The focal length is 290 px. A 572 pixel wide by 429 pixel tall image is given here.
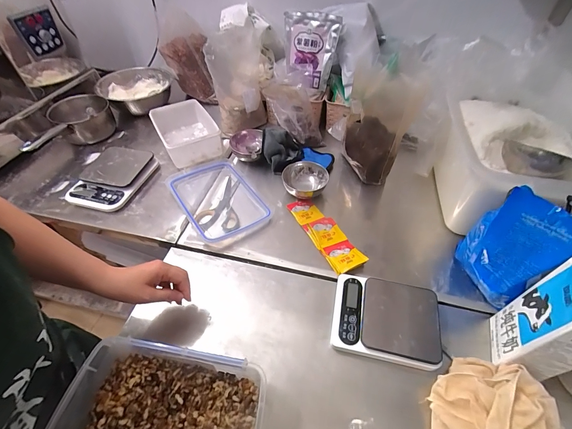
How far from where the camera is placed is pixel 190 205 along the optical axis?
2.236 ft

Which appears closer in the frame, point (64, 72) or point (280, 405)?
point (280, 405)

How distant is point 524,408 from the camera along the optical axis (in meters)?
0.356

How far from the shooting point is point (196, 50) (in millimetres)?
899

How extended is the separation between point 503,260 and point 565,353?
15.2 cm

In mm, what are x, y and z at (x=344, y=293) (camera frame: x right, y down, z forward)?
(106, 146, 526)

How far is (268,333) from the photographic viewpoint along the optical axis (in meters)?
0.502

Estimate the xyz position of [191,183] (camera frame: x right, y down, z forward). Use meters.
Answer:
(-0.242, -0.080, 0.737)

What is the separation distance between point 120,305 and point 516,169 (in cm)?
137.6

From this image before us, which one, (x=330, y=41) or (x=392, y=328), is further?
(x=330, y=41)

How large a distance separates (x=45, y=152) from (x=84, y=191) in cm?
25.7

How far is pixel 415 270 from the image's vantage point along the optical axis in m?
0.575

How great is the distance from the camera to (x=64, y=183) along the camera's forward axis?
2.417 ft

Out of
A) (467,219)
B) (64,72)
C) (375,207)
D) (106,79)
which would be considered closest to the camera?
(467,219)

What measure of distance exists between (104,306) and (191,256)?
0.854 m

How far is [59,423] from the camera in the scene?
36.6 cm

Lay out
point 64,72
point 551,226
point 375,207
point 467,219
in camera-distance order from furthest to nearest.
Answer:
point 64,72 > point 375,207 > point 467,219 > point 551,226

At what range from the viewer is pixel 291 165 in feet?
2.297

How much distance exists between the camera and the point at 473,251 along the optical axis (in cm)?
52.8

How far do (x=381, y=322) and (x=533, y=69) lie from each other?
665 millimetres

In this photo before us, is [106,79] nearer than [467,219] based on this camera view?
No

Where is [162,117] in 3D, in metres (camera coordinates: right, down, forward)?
(-0.370, -0.291, 0.864)

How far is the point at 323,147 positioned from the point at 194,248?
1.540 feet
